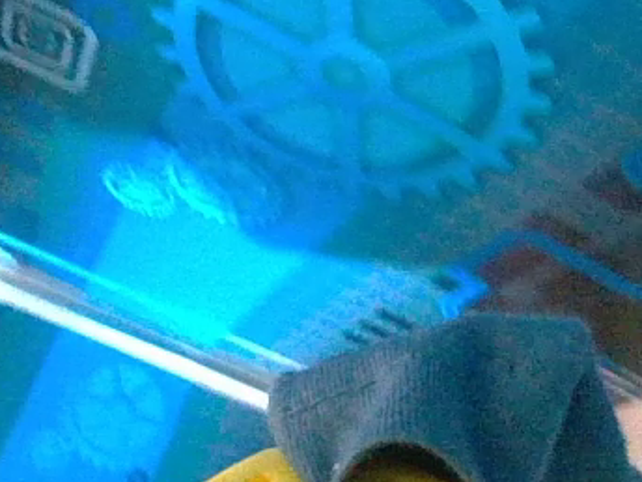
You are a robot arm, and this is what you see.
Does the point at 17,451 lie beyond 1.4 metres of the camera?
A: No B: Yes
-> A
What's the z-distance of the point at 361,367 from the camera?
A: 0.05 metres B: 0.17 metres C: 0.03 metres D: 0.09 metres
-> D
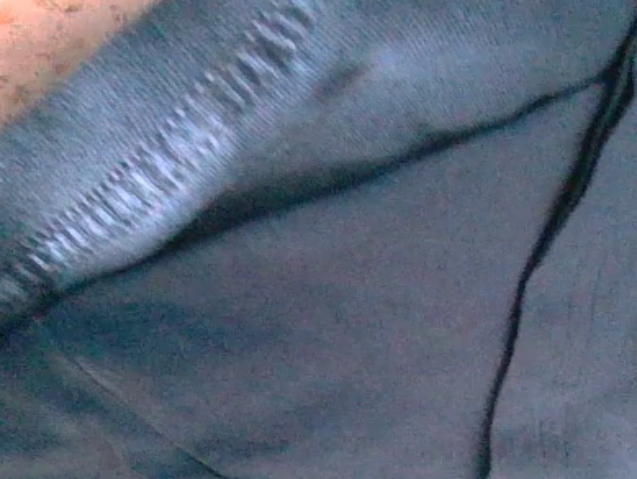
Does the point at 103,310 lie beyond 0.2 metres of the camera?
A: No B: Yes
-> A
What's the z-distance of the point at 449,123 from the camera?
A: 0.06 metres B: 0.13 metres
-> B
